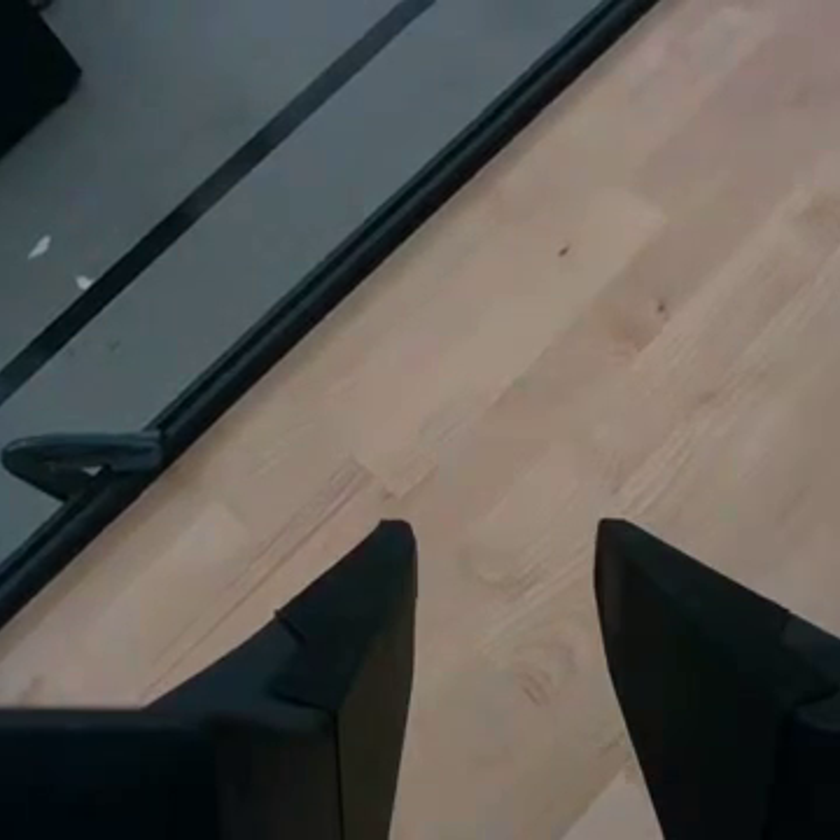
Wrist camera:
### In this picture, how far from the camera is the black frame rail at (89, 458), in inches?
17.4

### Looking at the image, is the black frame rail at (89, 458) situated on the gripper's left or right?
left

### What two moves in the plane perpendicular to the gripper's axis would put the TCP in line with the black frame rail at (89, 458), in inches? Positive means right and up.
[-8.6, -4.4]

